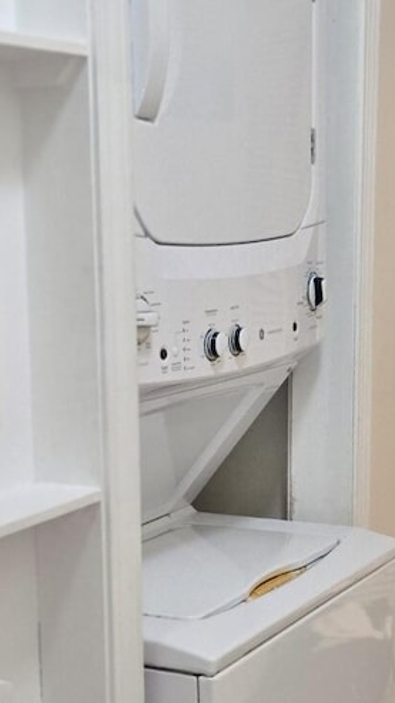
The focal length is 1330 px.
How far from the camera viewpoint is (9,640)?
1515 millimetres

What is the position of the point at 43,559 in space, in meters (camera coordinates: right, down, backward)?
(-0.18, 0.24, -1.56)

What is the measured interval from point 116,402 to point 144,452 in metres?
0.49

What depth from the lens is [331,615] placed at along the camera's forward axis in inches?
74.6

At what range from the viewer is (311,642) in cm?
183

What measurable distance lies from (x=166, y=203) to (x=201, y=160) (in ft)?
0.36

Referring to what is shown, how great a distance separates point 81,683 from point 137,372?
375 millimetres

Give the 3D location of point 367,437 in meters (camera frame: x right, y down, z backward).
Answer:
(0.29, 0.15, -2.30)

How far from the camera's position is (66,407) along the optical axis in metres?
1.51

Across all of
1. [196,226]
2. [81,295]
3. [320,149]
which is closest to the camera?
[81,295]

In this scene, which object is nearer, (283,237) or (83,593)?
(83,593)

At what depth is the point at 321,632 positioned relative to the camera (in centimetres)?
186

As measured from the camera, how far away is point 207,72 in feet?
5.88

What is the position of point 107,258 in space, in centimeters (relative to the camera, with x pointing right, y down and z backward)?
(-10, -10, -148)

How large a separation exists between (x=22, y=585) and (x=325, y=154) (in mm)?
980

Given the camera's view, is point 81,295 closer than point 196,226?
Yes

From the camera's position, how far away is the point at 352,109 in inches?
87.7

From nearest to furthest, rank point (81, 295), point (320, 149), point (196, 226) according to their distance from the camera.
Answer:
point (81, 295) < point (196, 226) < point (320, 149)

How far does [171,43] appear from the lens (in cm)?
171

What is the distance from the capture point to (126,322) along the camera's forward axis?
4.97 ft

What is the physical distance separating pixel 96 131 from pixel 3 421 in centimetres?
33

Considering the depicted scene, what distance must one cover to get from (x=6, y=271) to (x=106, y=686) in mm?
488
